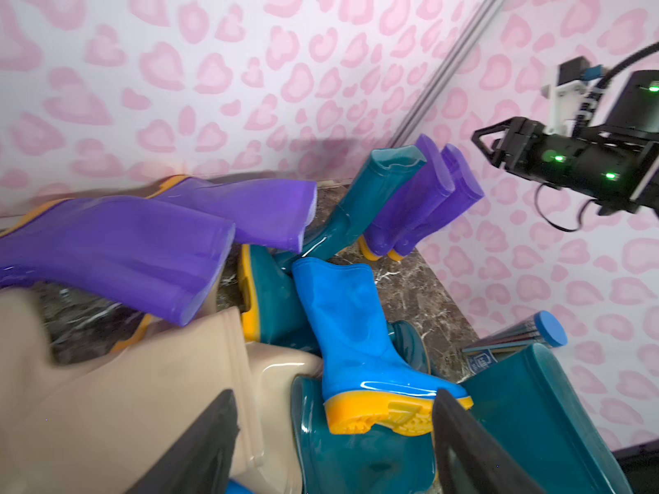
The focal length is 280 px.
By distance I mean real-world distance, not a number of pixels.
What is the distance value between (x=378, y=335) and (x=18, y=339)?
0.426m

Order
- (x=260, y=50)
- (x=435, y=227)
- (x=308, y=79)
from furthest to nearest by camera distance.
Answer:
(x=435, y=227)
(x=308, y=79)
(x=260, y=50)

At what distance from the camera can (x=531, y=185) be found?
25.57 inches

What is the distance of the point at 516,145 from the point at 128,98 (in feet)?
1.809

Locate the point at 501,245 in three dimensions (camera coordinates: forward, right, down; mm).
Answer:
(724, 457, -4)

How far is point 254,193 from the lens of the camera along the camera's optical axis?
49.3cm

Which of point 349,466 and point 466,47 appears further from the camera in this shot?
point 466,47

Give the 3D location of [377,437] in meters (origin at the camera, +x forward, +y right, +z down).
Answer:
(0.383, 0.068, 0.248)

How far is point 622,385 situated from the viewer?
1.985 feet

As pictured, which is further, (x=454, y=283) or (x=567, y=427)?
(x=454, y=283)

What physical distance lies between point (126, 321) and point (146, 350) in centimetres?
13.6

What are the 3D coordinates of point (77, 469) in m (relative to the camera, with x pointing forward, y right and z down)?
(0.252, -0.228, 0.189)

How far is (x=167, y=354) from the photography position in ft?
1.037

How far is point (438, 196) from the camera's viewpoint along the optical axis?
52.5 centimetres

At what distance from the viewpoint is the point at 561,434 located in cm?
32.2

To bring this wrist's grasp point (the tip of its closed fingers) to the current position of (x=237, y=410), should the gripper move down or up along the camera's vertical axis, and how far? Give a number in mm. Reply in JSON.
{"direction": "down", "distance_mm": 122}

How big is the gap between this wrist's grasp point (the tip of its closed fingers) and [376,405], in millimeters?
282

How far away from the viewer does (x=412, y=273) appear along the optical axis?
0.761 metres

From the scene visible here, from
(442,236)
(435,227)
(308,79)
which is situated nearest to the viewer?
(308,79)

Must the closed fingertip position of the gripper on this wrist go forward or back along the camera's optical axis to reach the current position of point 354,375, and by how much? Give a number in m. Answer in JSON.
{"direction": "forward", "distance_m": 0.261}

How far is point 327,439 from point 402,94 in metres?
0.733

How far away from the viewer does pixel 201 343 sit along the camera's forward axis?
1.092 feet

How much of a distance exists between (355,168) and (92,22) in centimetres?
65.8

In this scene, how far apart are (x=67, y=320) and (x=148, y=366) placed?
18.3 cm

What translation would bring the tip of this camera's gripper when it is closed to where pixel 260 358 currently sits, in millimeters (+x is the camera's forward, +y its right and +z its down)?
(268, -91, 86)

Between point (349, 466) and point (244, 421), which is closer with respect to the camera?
point (244, 421)

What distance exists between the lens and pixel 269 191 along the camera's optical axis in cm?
50.2
